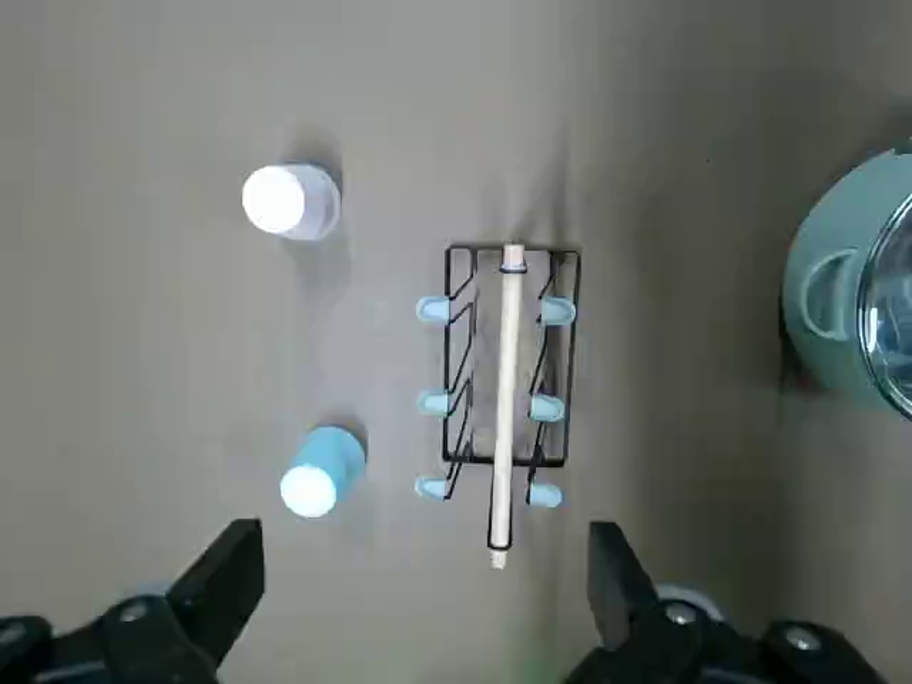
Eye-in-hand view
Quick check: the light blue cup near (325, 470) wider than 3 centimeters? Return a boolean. true
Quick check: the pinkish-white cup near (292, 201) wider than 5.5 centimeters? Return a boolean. true
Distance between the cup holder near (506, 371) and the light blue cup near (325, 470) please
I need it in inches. Somewhere around 9.1 inches.
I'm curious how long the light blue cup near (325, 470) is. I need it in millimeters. Maybe 101 millimeters.
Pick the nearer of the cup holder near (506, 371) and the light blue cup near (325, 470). I'd say the cup holder.
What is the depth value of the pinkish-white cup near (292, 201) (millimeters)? 485 millimeters.
